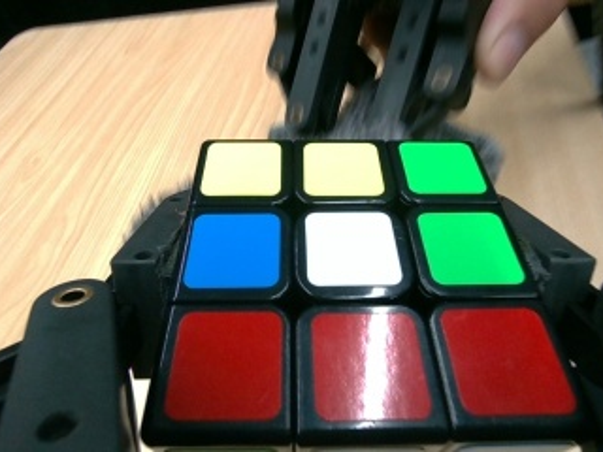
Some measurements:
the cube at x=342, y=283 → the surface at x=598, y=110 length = 28 centimetres
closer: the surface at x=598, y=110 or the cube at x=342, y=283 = The cube at x=342, y=283
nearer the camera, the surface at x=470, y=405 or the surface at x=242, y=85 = The surface at x=470, y=405
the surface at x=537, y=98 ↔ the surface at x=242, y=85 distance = 23 centimetres
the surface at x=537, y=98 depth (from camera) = 28 centimetres
